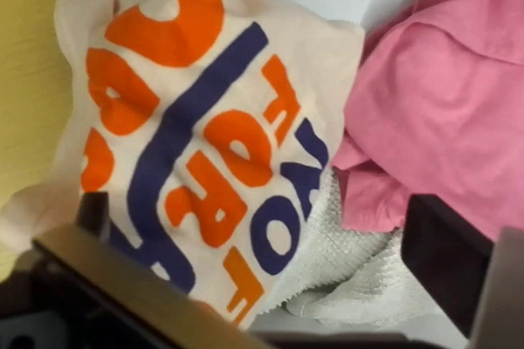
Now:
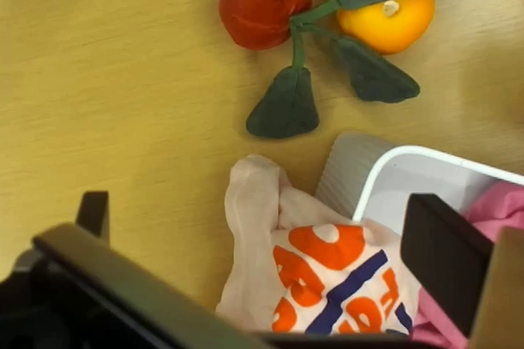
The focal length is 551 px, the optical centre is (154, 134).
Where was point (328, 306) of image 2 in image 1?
[163, 129]
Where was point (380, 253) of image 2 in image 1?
[254, 29]
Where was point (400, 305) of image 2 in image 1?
[303, 123]
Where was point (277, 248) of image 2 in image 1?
[89, 52]
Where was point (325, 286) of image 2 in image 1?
[161, 97]
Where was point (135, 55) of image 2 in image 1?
out of view
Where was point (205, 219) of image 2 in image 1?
[53, 60]
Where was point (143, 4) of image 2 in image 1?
out of view
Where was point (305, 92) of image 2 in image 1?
out of view
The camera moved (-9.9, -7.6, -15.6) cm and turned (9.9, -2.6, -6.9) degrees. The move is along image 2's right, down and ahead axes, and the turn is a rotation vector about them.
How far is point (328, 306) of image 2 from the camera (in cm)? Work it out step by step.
Match in image 1: (163, 129)
Lens distortion: small
With the camera's turn undone = (163, 129) rotated by (-9.9, 2.6, 6.9) degrees = (183, 228)
Disparity in x = 183 - 328 = -145 px
Pixels from centre = 183 - 154 = 29 px
Depth = (focal length × move right - pixels from centre × move ahead) / disparity = (551 × (-9.9) - 29 × (-15.6)) / (-145) = (-5454.9 - (-452.4)) / (-145) = -5002.5 / (-145) = 34.5 cm
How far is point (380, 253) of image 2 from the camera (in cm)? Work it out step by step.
Match in image 1: (254, 29)
Lens distortion: small
With the camera's turn undone = (254, 29) rotated by (-9.9, 2.6, 6.9) degrees = (284, 139)
Disparity in y = 139 - 253 = -114 px
Pixels from centre = 139 - 134 = 5 px
Depth = (focal length × move down - pixels from centre × move ahead) / disparity = (551 × (-7.6) - 5 × (-15.6)) / (-114) = (-4187.6 - (-78)) / (-114) = -4109.6 / (-114) = 36.0 cm
